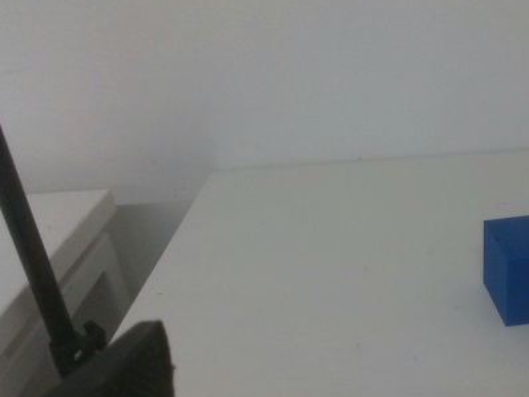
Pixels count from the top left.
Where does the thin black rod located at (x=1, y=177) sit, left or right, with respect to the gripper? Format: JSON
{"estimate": "left"}

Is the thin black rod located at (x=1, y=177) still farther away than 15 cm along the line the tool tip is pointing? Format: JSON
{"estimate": true}

